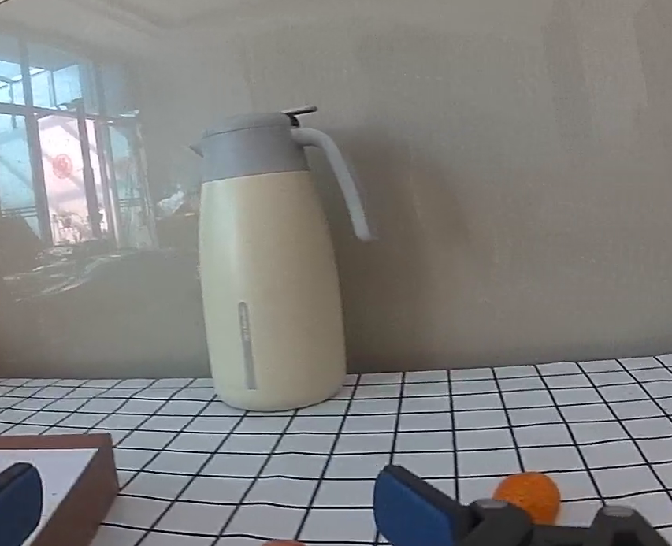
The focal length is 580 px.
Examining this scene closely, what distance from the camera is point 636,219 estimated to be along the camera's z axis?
585 millimetres

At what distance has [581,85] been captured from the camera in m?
0.580

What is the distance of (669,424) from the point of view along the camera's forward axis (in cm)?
41.1

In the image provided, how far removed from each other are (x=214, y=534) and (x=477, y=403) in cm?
27.4

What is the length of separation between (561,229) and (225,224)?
351 mm

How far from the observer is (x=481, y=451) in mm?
412

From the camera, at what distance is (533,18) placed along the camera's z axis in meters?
0.579

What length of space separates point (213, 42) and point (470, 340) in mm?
441

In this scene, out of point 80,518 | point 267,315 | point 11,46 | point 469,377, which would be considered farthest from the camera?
point 11,46

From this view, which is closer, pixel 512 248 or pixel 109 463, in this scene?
pixel 109 463

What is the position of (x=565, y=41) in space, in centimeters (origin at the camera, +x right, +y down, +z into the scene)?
(26.0, -25.3, 57.6)

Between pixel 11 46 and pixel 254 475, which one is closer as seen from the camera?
pixel 254 475

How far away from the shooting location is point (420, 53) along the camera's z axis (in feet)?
1.984

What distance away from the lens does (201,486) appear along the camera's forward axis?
1.279ft

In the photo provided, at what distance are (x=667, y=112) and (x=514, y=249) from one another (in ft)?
0.806

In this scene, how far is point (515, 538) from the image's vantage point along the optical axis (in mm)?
81

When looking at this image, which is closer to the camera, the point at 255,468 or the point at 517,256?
the point at 255,468

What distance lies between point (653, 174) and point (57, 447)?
63.3cm

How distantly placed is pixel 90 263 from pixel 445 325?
438 millimetres

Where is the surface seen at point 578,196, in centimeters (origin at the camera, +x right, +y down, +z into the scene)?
(26.4, -8.5, 59.4)

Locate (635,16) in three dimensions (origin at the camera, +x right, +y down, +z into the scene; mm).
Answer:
(350, -289, 557)

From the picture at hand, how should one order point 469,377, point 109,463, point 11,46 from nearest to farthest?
point 109,463, point 469,377, point 11,46

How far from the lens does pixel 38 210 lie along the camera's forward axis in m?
0.702
